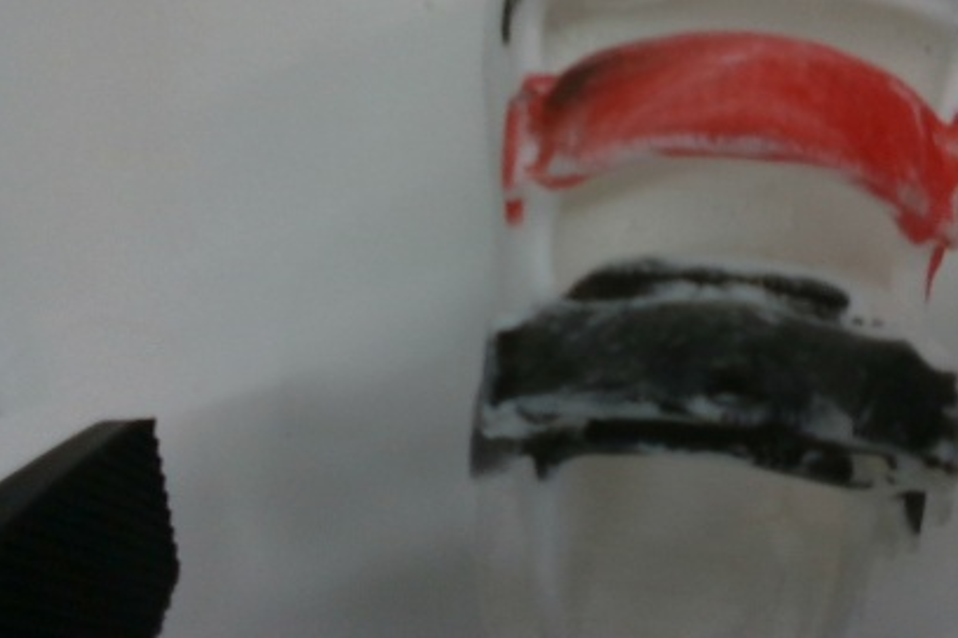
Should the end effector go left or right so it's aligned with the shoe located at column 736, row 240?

Right

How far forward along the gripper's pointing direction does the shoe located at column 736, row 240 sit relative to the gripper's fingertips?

0.009 m

